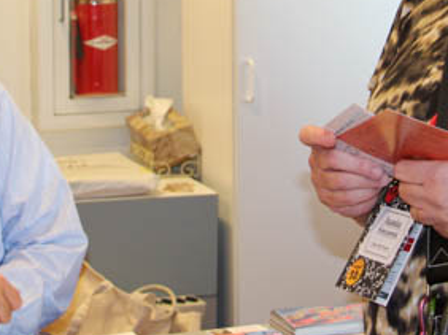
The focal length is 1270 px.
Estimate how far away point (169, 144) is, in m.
4.648
